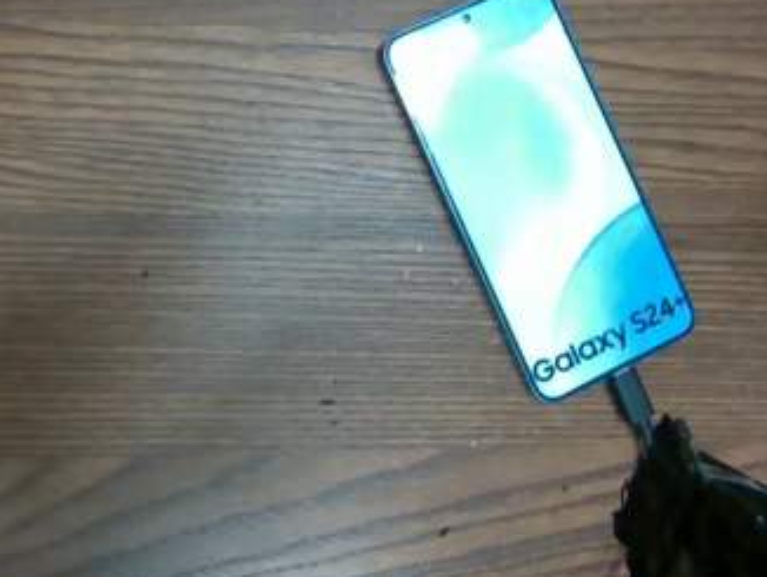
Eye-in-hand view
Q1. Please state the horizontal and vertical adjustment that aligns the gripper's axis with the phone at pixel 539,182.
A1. right: 102 mm, down: 52 mm

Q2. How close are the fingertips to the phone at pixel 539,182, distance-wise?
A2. 235 mm

